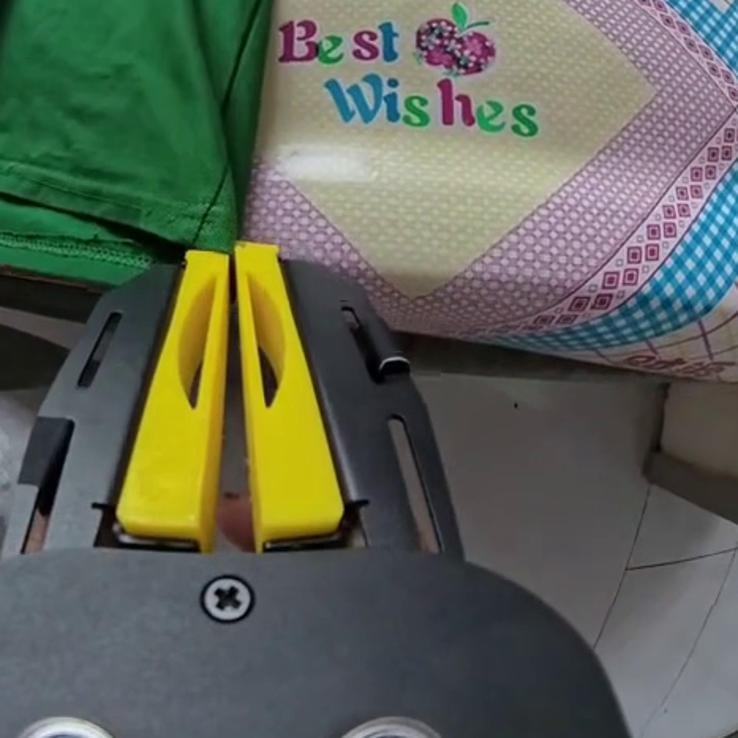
(1) Distance of the surface at <297, 138> from the lens?
Solution: Approx. 8.7 inches.
(2) Estimate depth: the surface at <203, 218>.
Solution: Approx. 8.2 inches.
(3) Looking at this photo, what's the depth of the surface at <289, 76>?
Solution: Approx. 8.5 inches.
(4) Along the viewing direction, how far away is the surface at <190, 105>?
Solution: Approx. 7.9 inches.
(5) Tell me how far it is between the surface at <201, 128> and the surface at <190, 105>.
Solution: Approx. 0.7 inches.
(6) How far into the scene is the surface at <154, 10>, counting from the camera?
Solution: Approx. 7.5 inches.
(7) What is the direct line distance between the surface at <424, 101> and the surface at <297, 138>?
Solution: Approx. 3.0 inches.
(8) What is the distance between the camera and the surface at <201, 128>?
Solution: Approx. 8.0 inches.
